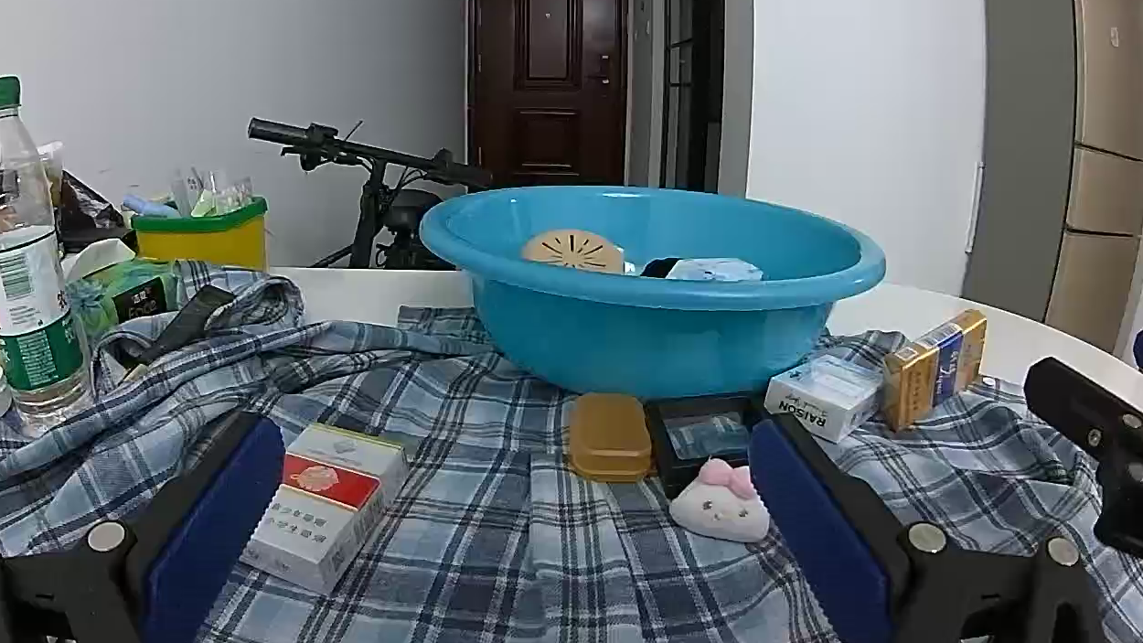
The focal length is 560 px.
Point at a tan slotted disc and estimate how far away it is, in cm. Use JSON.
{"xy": [576, 243], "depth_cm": 44.1}
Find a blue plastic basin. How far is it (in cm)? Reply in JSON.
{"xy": [622, 335], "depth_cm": 29.3}
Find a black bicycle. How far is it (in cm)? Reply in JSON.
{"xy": [297, 140], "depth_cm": 87.1}
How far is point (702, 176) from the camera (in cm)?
255.1
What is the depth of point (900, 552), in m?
0.059
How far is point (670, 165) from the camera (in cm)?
306.8
